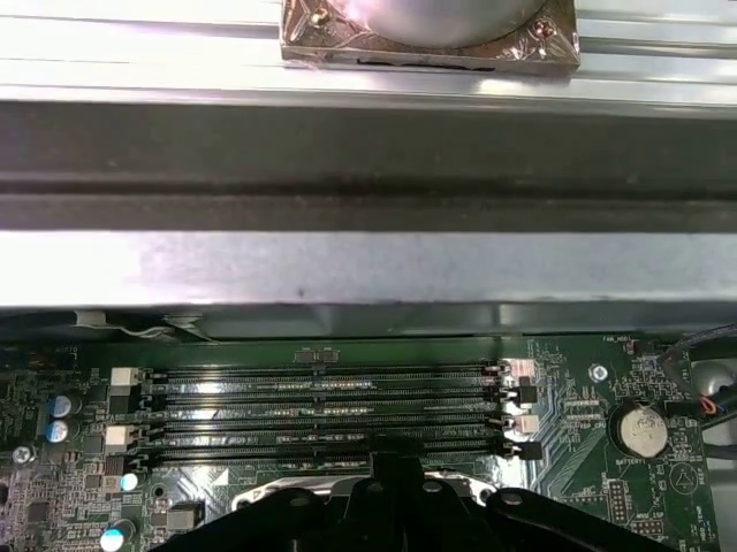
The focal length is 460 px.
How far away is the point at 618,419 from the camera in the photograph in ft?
0.61

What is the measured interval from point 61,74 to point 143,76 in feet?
0.12

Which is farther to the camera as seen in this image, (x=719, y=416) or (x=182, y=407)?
(x=719, y=416)

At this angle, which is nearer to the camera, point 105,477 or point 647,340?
point 105,477

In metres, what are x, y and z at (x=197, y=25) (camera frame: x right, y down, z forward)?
(-0.089, -0.136, 0.238)

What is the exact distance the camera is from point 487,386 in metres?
0.19

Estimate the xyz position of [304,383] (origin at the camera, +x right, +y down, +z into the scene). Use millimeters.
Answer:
(-25, 41, 183)

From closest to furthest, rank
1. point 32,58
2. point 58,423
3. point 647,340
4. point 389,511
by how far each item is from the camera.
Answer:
1. point 389,511
2. point 58,423
3. point 647,340
4. point 32,58

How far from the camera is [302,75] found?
23.8cm

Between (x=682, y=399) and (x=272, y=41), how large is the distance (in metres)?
0.26

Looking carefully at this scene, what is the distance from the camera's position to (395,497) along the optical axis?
10.5 cm

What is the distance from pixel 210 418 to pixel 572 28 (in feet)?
0.88

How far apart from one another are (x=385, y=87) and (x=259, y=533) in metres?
0.22

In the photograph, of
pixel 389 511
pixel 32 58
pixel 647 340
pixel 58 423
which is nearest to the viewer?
pixel 389 511

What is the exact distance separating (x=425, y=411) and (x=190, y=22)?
0.750 ft

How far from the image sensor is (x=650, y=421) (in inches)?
7.33

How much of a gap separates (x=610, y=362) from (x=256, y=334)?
0.496 ft

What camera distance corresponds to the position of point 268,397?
182mm

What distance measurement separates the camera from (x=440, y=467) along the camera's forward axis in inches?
7.12

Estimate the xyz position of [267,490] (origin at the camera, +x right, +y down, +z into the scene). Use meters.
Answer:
(-0.038, 0.080, 0.175)

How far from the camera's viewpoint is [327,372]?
185 mm

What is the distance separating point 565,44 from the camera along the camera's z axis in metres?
0.24

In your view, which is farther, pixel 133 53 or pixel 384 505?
pixel 133 53
